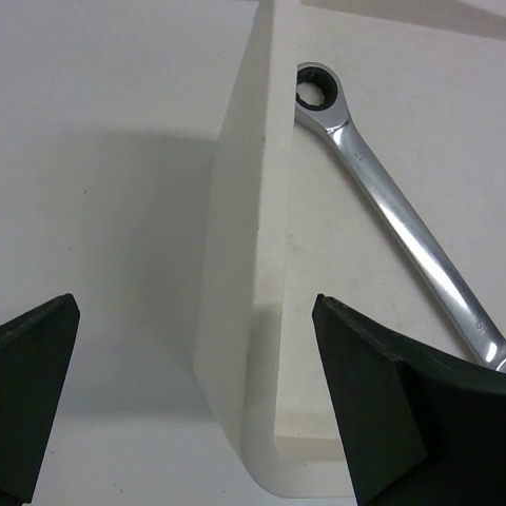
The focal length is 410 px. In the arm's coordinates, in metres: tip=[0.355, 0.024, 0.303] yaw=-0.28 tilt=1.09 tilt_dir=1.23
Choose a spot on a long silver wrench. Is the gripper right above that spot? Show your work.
Long silver wrench: pixel (327, 118)
Going straight down, the gripper lands at: (177, 330)
Gap right in the image ≈ 0.074 m
Gap up in the image ≈ 0.104 m
Image right, in the arm's axes = (cos(yaw), sin(yaw)) = (cos(-0.28), sin(-0.28)) = (0.961, -0.276)
Image up, in the arm's axes = (-sin(yaw), cos(yaw)) = (0.276, 0.961)
Move = gap right × image right + gap up × image up = 0.074 × (0.961, -0.276) + 0.104 × (0.276, 0.961) = (0.100, 0.080) m
Target = tip + move = (0.355, 0.024) + (0.100, 0.080) = (0.455, 0.104) m
Length of the move = √(0.100² + 0.080²) = 0.128 m
Lined up (within 0.02 m)? 0.128 ≥ 0.02, so no
